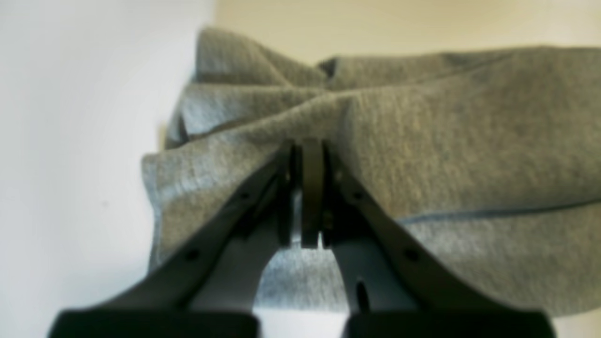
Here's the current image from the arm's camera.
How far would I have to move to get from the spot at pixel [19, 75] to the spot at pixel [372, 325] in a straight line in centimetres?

about 27.2 cm

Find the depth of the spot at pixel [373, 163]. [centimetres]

about 11.6 cm

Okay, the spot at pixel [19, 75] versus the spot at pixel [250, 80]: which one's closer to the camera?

the spot at pixel [250, 80]

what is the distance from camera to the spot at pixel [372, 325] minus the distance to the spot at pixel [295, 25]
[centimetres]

about -9.8 cm

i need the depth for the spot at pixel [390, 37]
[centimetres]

about 13.3 cm

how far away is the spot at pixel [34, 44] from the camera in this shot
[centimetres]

about 17.4 cm

